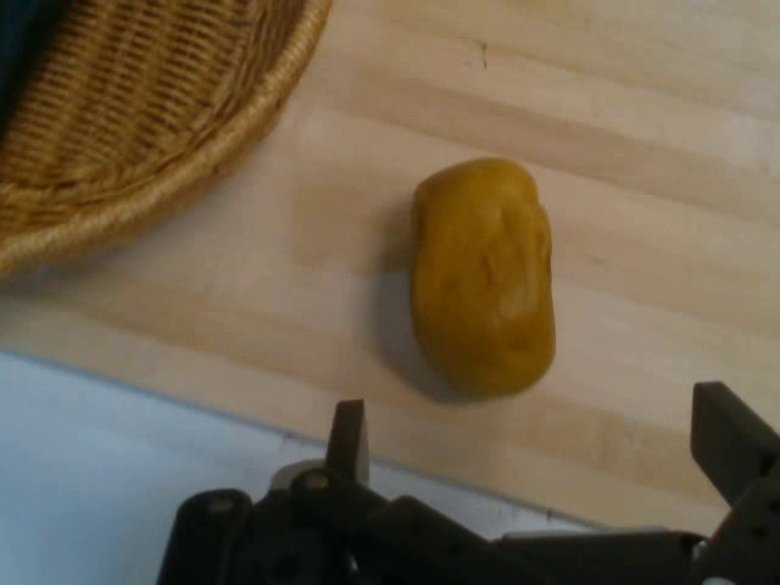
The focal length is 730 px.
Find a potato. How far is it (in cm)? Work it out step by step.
Position in the image: (483, 278)
Edges: (476, 160), (486, 398)
Apparent size = √((486 - 476)² + (398 - 160)²) = 238 px
Actual size ≈ 8.5 cm
Distance from the camera = focal length · actual size / apparent size = 730 · 8.5 / 238 = 26.1 cm
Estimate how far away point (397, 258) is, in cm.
29.8
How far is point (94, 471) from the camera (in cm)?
27.6
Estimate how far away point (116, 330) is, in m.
0.288
